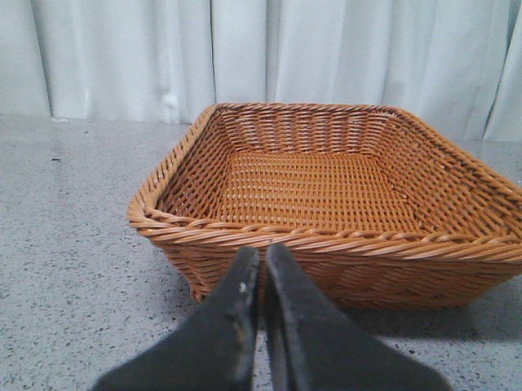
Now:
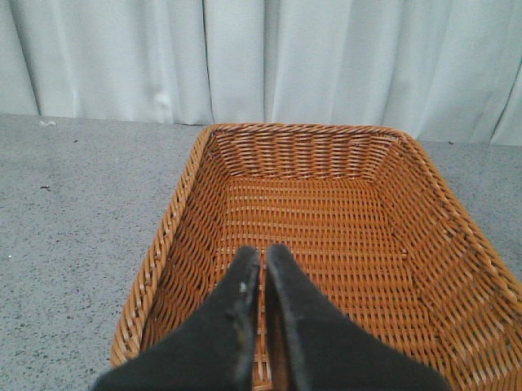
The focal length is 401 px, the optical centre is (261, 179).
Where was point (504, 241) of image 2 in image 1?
hidden
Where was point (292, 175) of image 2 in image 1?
[294, 151]
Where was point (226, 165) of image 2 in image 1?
[230, 141]
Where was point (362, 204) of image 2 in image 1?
[362, 170]
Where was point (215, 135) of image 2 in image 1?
[220, 112]
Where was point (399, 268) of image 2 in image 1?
[400, 207]
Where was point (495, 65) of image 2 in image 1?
[481, 61]
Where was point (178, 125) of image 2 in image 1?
[183, 124]
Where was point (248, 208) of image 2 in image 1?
[252, 170]
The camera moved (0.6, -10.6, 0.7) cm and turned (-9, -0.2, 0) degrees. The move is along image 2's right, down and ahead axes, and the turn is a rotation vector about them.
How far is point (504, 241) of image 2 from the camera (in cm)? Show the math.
Same point in image 1: hidden, so can't triangulate
Estimated depth ≈ 40.7 cm
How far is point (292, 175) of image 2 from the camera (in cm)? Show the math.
Same point in image 1: (294, 151)
Lens distortion: small
With the camera's turn undone = (294, 151) rotated by (9, 0.2, 0) degrees = (296, 86)
Shift in y = 86 − 175 = -89 px
Pixels from centre = 86 − 179 = -93 px
Depth = (focal length × move down − pixels from centre × move ahead) ÷ shift = (401 × (-10.6) − (-93) × 0.7) ÷ (-89) = (-4250.6 − (-65.1)) ÷ (-89) = -4185.5 ÷ (-89) = 47.0 cm
